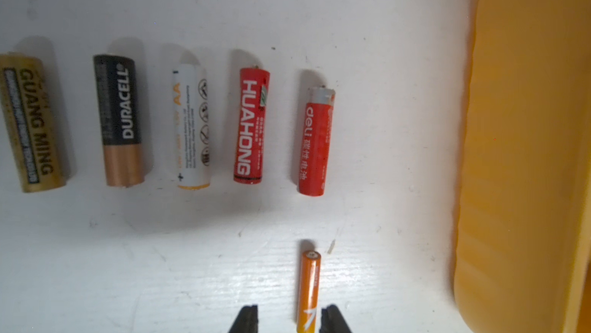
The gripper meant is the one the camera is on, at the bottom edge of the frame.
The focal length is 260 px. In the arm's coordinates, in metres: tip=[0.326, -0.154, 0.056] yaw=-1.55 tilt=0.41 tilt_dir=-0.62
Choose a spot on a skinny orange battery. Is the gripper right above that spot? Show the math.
Skinny orange battery: at (307, 295)
Where the gripper would land: (271, 261)
Gap right in the image ≈ 0.018 m
Gap up in the image ≈ -0.015 m
Image right, in the arm's axes = (cos(yaw), sin(yaw)) = (cos(-1.55), sin(-1.55)) = (0.021, -1.000)
Image up, in the arm's axes = (-sin(yaw), cos(yaw)) = (1.000, 0.021)
Move = gap right × image right + gap up × image up = 0.018 × (0.021, -1.000) + (-0.015) × (1.000, 0.021) = (-0.015, -0.018) m
New position = tip + move = (0.326, -0.154) + (-0.015, -0.018) = (0.311, -0.172) m
Length of the move = √((-0.015)² + (-0.018)²) = 0.023 m
Lined up (within 0.02 m)? 0.023 ≥ 0.02, so no
